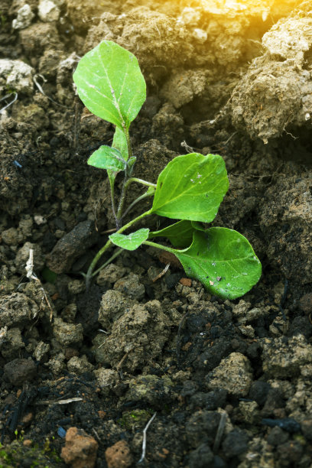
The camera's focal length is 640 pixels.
In this picture, how far from the camera is the eggplant seedling at <172, 187> in cm?
37.0 centimeters
Which measures more along its longest side: the twig on soil at <35, 278> or the small stick at <144, 438>?
The twig on soil
What's the end-to-end length of the large green leaf at <221, 261> in cm?
5.5 centimeters
To grasp the large green leaf at <221, 261>, what opening width is needed in cm?
3.8 centimeters
I'm curious how wide the eggplant seedling at <172, 187> is. Answer in cm.
10.4 centimeters
Please identify which of the small stick at <144, 438> and the large green leaf at <221, 261> is nearest the camera.
The small stick
How long is the eggplant seedling at <172, 187> in reality in cm?
16.7 centimeters
How far off is the green stem at <125, 180> from whoever took this picture in cm?
39.6 centimeters
